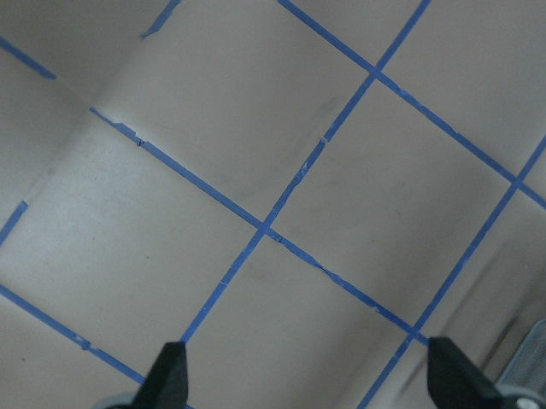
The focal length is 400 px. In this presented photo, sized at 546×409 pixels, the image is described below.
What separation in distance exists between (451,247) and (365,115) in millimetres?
202

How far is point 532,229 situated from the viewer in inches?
20.40

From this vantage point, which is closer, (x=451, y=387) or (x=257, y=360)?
(x=451, y=387)

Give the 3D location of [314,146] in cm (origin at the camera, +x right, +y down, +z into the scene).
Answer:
(5.1, -7.2, 49.2)

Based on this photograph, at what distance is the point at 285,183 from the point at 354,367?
0.824 feet

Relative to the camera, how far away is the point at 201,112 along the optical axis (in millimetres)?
481

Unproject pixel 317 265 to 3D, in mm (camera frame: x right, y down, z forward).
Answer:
(56, 77, 498)

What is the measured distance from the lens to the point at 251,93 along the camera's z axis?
48.4cm

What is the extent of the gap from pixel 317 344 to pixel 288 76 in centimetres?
33.6

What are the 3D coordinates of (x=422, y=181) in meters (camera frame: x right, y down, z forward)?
(0.190, -0.029, 0.504)

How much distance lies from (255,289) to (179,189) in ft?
0.506

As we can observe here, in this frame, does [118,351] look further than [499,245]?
No

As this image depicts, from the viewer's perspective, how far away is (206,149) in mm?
483

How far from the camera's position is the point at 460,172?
50.8 centimetres

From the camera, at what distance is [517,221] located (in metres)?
0.516

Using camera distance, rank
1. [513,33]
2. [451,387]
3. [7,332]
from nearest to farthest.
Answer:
1. [451,387]
2. [7,332]
3. [513,33]

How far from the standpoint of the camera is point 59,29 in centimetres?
46.5

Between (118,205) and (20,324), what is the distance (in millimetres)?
184

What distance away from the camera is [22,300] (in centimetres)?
47.2

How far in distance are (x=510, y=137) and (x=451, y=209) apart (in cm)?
12.1

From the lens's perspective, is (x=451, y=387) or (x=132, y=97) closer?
(x=451, y=387)

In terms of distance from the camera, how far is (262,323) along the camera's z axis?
495 mm

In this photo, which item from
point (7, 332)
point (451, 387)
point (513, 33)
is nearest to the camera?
point (451, 387)
